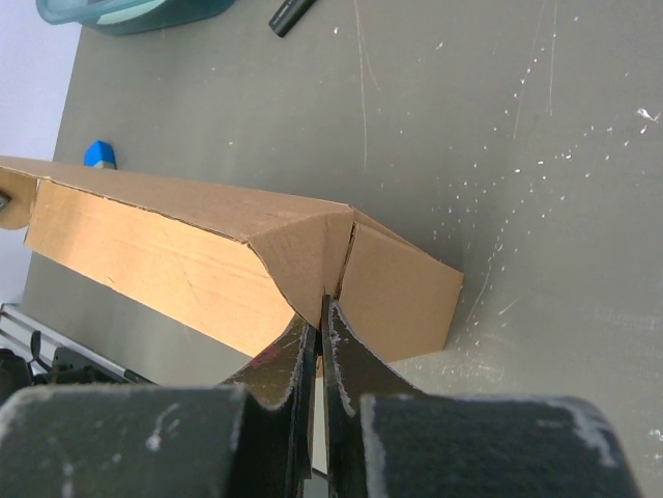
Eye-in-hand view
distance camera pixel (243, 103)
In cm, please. Depth: 44.8 cm.
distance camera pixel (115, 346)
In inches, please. 20.2 in, roughly.
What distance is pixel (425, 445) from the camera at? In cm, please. 3.1 cm.
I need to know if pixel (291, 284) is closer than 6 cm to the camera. nope
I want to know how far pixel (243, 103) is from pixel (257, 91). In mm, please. Looks like 21 mm.
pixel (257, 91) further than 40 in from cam nope
